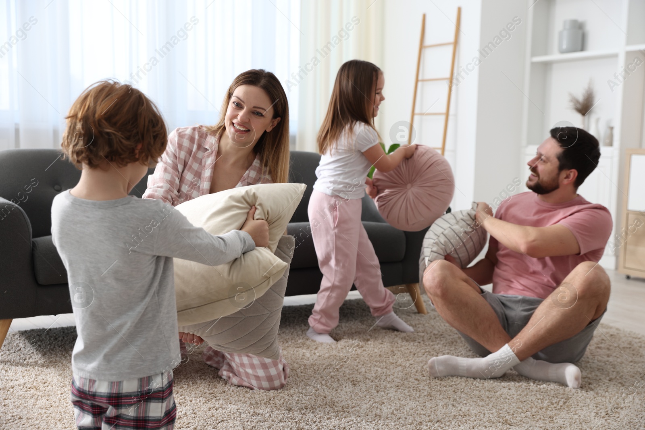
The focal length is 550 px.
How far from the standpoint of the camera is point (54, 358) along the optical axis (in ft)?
6.57

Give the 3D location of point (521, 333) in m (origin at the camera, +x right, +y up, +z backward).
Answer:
(0.65, -0.39, -1.82)

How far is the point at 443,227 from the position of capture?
2.04m

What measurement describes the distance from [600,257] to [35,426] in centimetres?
181

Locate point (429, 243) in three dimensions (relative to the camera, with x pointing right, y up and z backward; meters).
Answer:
(0.39, -0.10, -2.02)

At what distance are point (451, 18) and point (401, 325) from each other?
9.46 feet

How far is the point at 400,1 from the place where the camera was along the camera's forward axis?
4770mm

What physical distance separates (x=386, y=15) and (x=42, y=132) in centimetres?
302

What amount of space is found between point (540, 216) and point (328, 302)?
0.90 m

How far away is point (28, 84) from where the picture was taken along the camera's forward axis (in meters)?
3.38

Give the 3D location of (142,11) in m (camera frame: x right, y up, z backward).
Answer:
(-1.22, 1.38, -3.73)

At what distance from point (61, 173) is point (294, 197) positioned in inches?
58.4

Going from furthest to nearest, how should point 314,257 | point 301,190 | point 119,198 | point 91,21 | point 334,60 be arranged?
point 334,60, point 91,21, point 314,257, point 301,190, point 119,198

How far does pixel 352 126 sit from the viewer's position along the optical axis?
222 centimetres

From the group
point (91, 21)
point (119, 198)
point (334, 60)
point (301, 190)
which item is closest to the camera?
point (119, 198)

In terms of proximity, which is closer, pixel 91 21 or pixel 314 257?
pixel 314 257

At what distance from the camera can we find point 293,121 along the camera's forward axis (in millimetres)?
4535

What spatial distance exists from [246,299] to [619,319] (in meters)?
2.08

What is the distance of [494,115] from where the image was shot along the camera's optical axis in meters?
4.25

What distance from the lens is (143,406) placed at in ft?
3.47

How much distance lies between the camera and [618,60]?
12.4 ft

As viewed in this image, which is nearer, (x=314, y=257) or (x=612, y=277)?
(x=314, y=257)

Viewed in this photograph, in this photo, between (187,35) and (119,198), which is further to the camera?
(187,35)
